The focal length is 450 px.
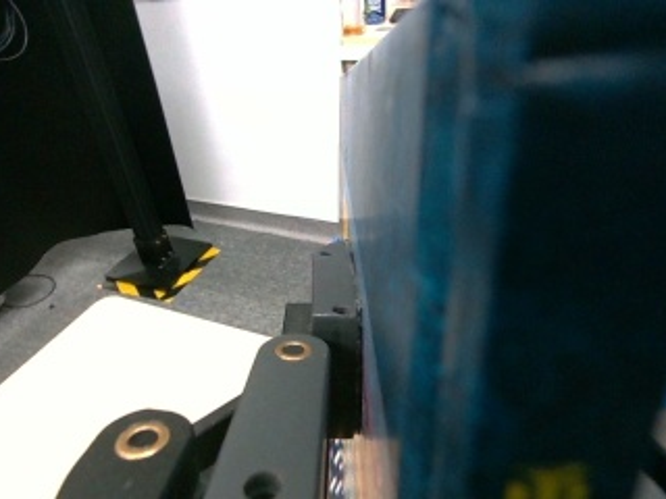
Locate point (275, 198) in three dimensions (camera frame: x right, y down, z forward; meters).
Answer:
(-0.227, -0.202, 1.788)

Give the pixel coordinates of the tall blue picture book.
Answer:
(533, 240)

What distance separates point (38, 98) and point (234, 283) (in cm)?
85.1

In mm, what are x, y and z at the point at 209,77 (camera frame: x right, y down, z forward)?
(-436, -605, 1582)

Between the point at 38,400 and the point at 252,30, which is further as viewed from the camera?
the point at 252,30

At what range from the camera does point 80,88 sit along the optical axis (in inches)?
53.21

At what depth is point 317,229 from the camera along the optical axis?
1778 mm

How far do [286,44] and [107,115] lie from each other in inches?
23.33

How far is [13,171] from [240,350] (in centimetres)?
130.5

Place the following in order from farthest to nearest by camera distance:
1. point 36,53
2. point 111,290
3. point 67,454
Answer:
1. point 111,290
2. point 36,53
3. point 67,454

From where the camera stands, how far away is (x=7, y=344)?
1484mm

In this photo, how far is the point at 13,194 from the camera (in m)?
1.45

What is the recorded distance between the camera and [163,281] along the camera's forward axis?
165.5 cm

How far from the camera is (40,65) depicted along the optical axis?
1.36 meters

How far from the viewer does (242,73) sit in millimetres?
1518

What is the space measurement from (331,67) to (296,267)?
2.266 ft

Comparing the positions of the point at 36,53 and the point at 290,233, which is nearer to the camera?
the point at 36,53

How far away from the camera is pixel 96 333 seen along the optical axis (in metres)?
0.61
